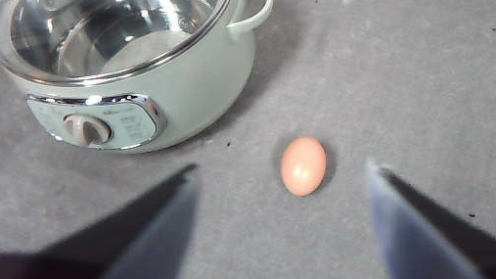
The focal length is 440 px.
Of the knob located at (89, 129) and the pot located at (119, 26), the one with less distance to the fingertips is the knob.
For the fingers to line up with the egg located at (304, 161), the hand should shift 0.5 inches to the right.
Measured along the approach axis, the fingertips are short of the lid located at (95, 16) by 15.2 inches.
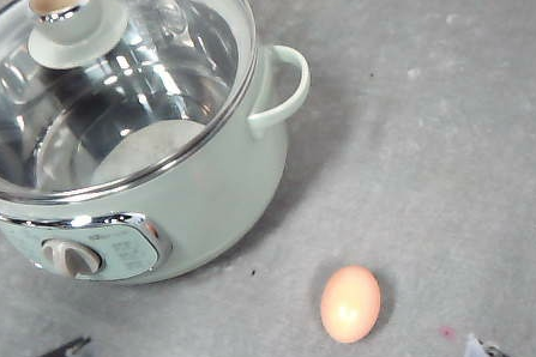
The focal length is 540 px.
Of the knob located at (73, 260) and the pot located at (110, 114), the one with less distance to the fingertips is the knob.
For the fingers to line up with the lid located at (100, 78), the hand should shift 6.5 inches to the left.
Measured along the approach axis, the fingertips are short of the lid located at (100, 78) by 14.9 inches.
